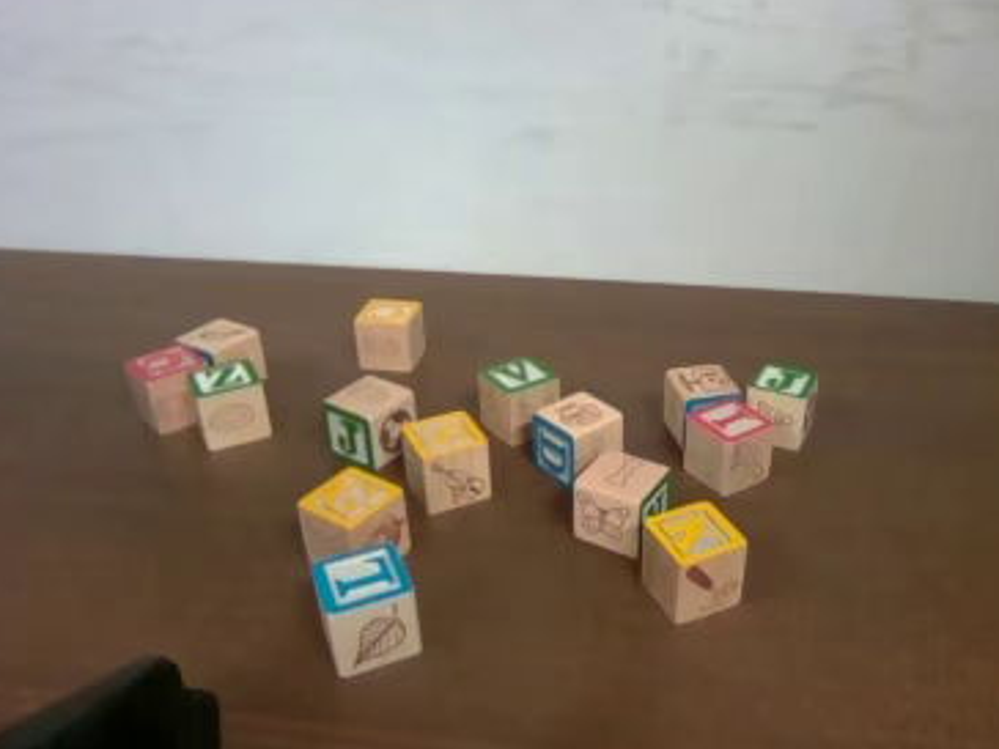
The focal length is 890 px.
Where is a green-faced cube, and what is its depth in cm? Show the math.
Location: (786, 388)
Opposite edges: (775, 444), (785, 365)
Span in pixels = sqrt((785 - 775)^2 + (444 - 365)^2) = 80 px
Actual span ≈ 4.0 cm
Depth = focal length * actual span / span in pixels = 890 * 4.0 / 80 = 44.5 cm
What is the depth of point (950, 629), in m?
0.341
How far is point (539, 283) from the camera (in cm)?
61.9
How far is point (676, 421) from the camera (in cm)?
43.8
